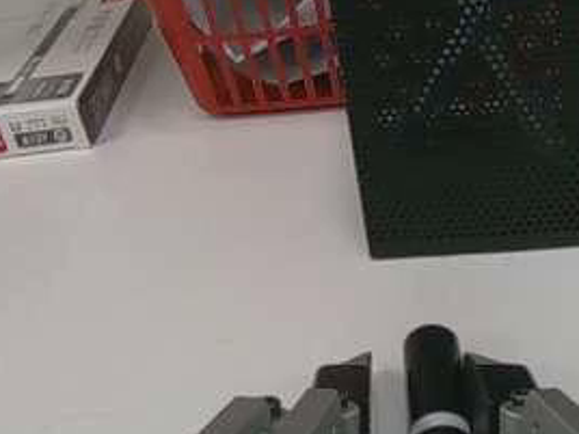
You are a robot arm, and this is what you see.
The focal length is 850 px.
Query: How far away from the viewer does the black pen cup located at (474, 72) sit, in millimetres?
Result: 232 mm
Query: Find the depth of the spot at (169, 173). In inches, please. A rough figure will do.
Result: 14 in
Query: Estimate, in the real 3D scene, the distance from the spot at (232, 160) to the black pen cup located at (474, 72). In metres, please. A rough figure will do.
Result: 0.14 m
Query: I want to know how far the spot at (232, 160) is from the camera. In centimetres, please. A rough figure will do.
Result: 35 cm
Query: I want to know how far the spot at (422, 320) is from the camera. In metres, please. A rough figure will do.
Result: 0.25 m
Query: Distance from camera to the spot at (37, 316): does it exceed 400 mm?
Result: no
